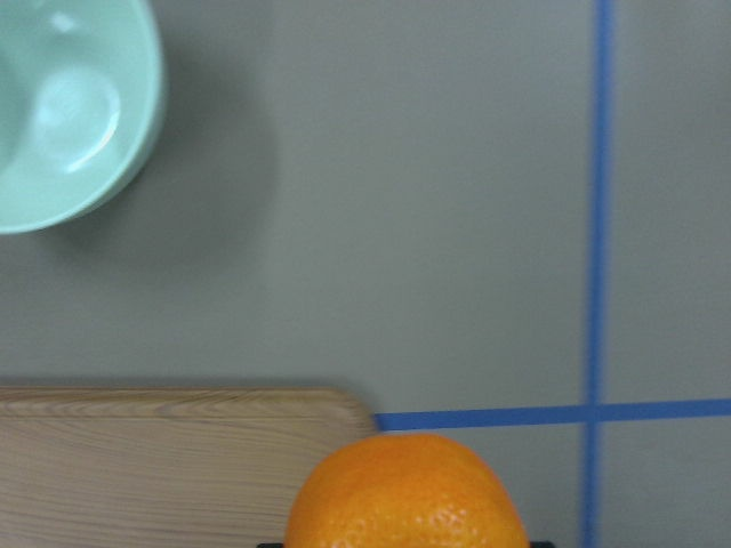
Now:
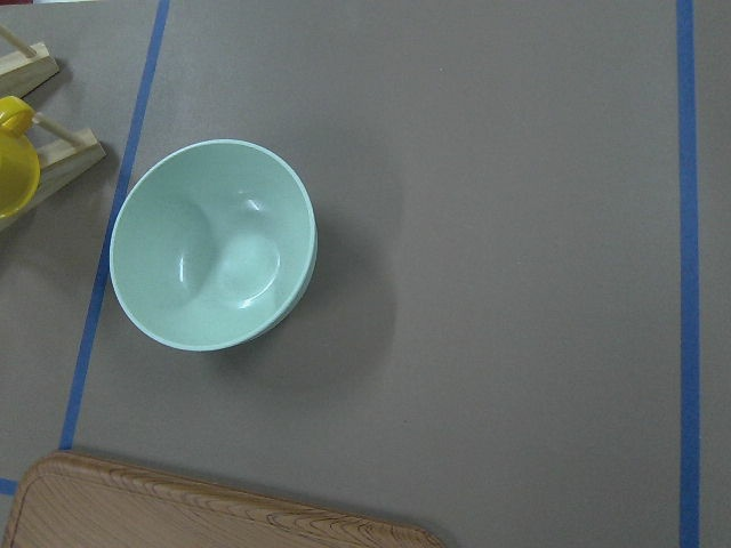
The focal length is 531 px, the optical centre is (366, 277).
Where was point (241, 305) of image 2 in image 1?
[72, 168]
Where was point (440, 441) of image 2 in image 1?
[345, 297]
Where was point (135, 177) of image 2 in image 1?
out of view
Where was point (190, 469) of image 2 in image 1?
[49, 375]
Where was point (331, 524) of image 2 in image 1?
[234, 404]
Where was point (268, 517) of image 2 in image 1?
[159, 411]
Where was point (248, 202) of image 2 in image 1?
[57, 20]
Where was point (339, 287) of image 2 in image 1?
[201, 132]
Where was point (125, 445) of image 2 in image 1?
out of view
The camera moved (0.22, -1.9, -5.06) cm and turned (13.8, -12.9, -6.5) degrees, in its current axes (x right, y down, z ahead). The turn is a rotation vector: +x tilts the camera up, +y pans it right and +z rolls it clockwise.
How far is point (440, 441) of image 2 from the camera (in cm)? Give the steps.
Match in image 1: (345, 297)
Lens distortion: small
Corrected for the turn = (345, 297) rotated by (-13.8, 12.9, 6.5) degrees = (458, 435)
Parallax in x = 458 − 440 = 18 px
Pixels from centre = 458 − 366 = 92 px
Depth = (focal length × move right − pixels from centre × move ahead) ÷ parallax = (531 × 0.22 − 92 × (-5.06)) ÷ 18 = (116.82 − (-465.52)) ÷ 18 = 582.34 ÷ 18 = 32.4 cm
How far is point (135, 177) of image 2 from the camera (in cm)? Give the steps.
Match in image 1: out of view, so can't triangulate
Depth ≈ 41.7 cm
